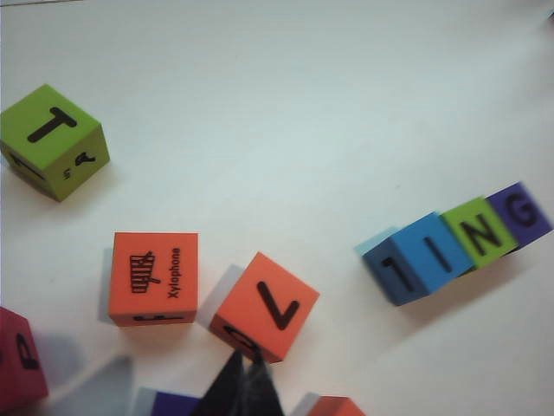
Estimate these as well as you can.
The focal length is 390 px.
A vertical partition drawn in the image halfway between the purple block at pixel (512,203) and the orange block at pixel (154,264) splits the picture in two. Which part holds the orange block at pixel (154,264): left or right?

left

If I exchange the positions of the carried block at pixel (53,142) and the orange block at pixel (154,264), which way does the carried block at pixel (53,142) travel in this photo, left or right?

right

If this photo were turned upside down, would the purple block at pixel (512,203) show up to the left or right of the carried block at pixel (53,142)?

left

If you crop this photo a little at a time from the top edge, which of the orange block at pixel (154,264) or the carried block at pixel (53,142) gets cut off first?

the carried block

Treating the image as a 2D array with row 0 at the bottom, is the orange block at pixel (154,264) in a lower-numbered row than the carried block at pixel (53,142)?

yes

